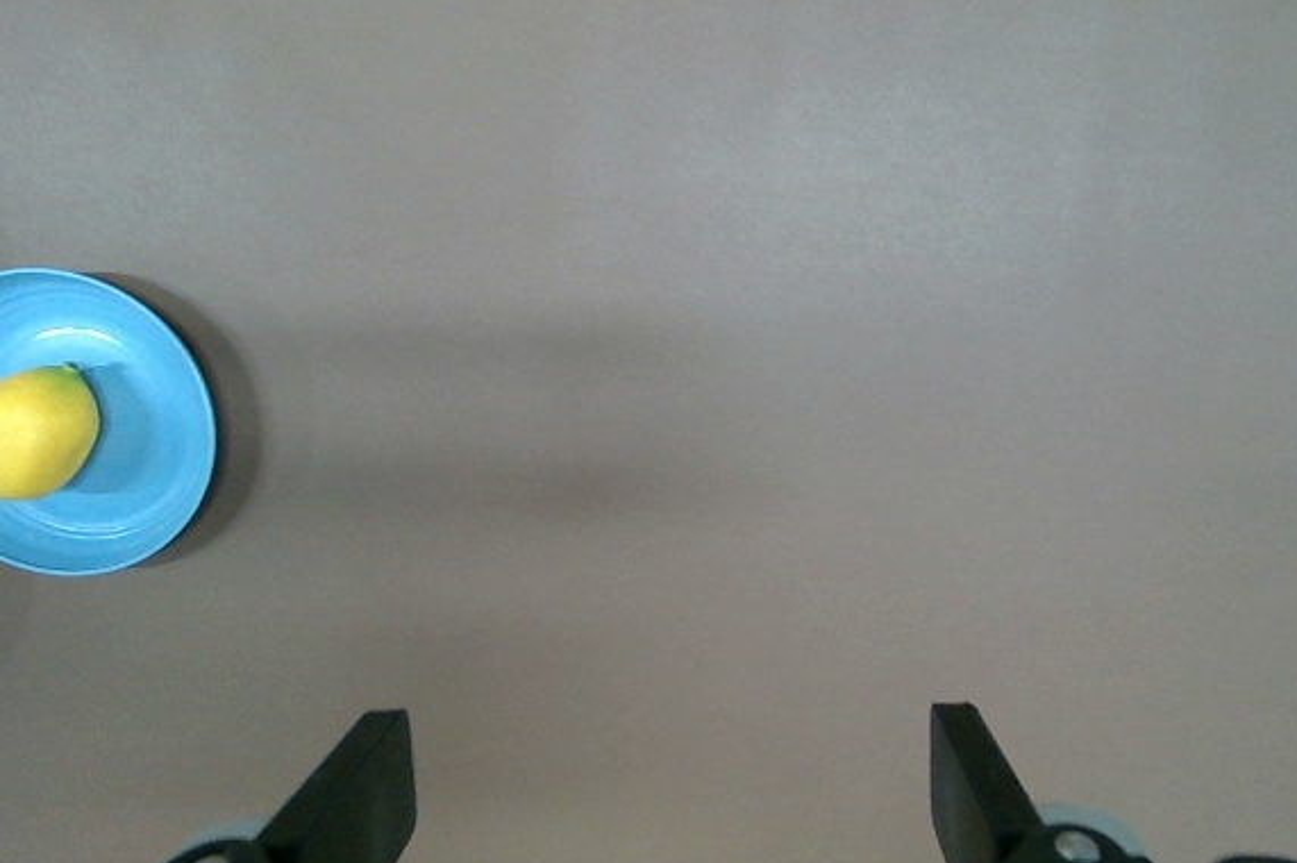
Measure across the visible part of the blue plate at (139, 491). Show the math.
Actual span ≈ 18.6 cm
Opposite edges: (107, 285), (107, 571)
Span in the image = 571 - 285 = 286 px
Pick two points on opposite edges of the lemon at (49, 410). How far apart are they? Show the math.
Actual span ≈ 7.6 cm
Opposite edges: (49, 366), (49, 491)
Span in the image = 491 - 366 = 125 px
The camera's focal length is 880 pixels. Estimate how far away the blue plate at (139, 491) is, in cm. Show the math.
Distance = focal length × actual span / span in the image = 880 × 18.6 / 286 = 57.2 cm
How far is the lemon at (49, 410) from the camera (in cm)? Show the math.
Distance = focal length × actual span / span in the image = 880 × 7.6 / 125 = 53.5 cm
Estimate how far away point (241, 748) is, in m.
0.62
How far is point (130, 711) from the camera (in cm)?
61.5
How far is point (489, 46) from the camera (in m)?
0.54
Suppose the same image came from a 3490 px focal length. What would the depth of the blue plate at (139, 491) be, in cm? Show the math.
Distance = focal length × actual span / span in the image = 3490 × 18.6 / 286 = 227.0 cm
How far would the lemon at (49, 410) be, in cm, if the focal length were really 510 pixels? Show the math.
Distance = focal length × actual span / span in the image = 510 × 7.6 / 125 = 31.0 cm
